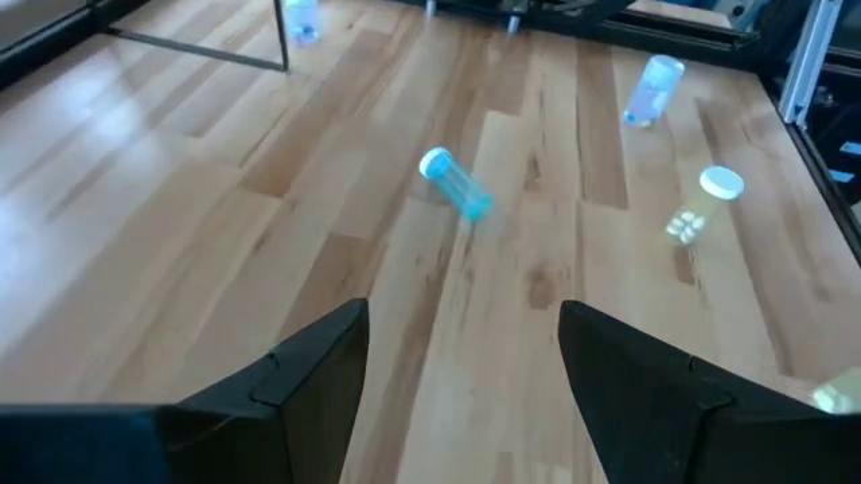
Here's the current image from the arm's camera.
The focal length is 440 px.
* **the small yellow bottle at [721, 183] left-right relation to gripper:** Right
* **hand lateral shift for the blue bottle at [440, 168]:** 0.005 metres to the left
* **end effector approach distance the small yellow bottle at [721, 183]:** 0.195 metres
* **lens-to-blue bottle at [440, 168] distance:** 0.340 metres
